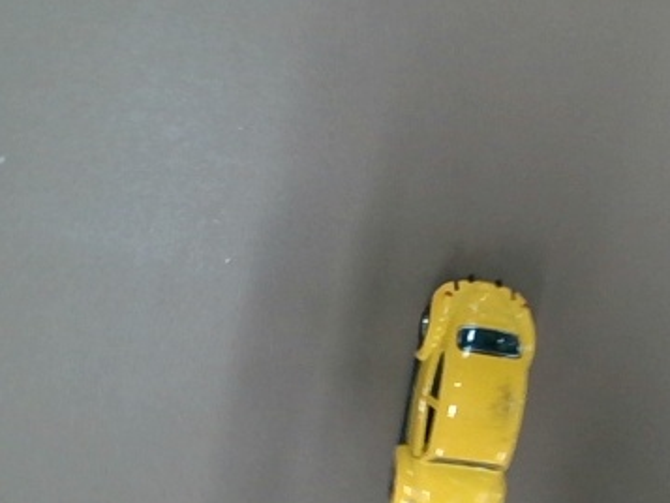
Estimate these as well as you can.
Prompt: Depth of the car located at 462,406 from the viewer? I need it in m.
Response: 0.273 m.

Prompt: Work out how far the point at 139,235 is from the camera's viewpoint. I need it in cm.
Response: 29.8 cm.

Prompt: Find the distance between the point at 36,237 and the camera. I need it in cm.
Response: 29.6 cm.

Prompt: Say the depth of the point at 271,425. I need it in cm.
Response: 30.6 cm.

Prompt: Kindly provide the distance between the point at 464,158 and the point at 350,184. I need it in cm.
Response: 4.9 cm.

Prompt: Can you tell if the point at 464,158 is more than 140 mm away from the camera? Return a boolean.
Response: True

